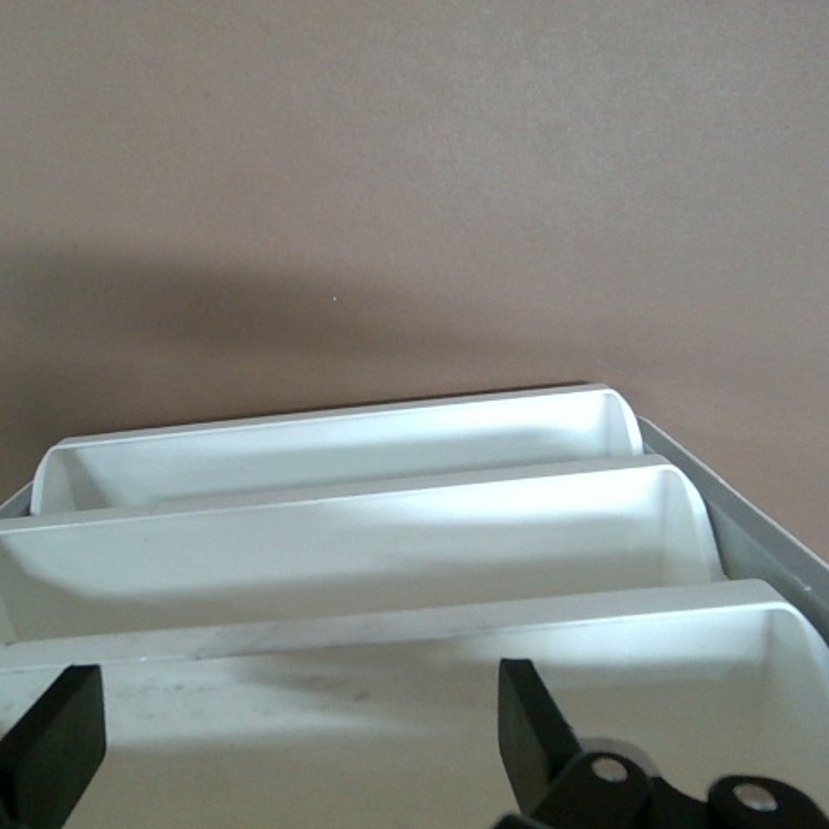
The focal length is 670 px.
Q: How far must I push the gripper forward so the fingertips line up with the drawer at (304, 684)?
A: 0.8 centimeters
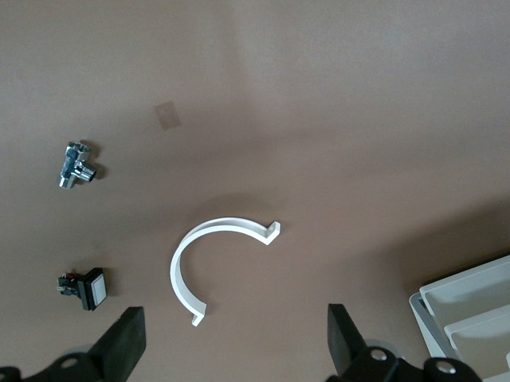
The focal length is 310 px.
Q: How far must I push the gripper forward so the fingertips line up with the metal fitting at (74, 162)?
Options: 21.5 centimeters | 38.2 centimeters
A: 21.5 centimeters
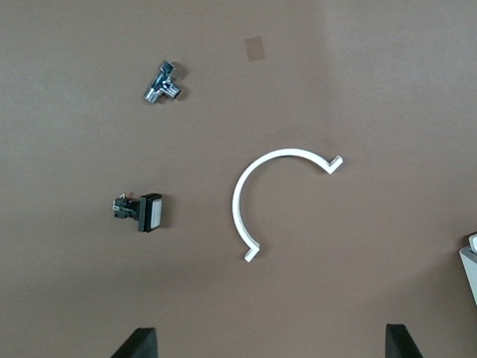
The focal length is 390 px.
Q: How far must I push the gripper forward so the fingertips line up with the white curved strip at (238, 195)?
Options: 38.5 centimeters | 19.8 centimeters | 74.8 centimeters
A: 38.5 centimeters
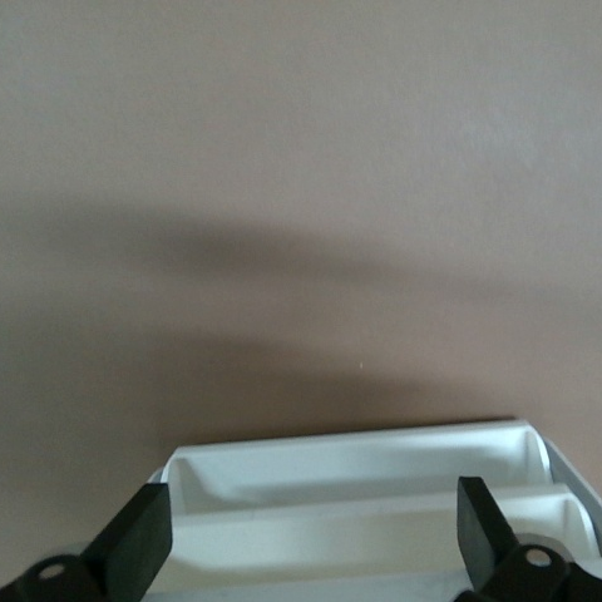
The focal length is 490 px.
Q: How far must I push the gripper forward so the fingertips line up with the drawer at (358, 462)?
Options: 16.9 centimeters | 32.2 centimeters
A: 16.9 centimeters
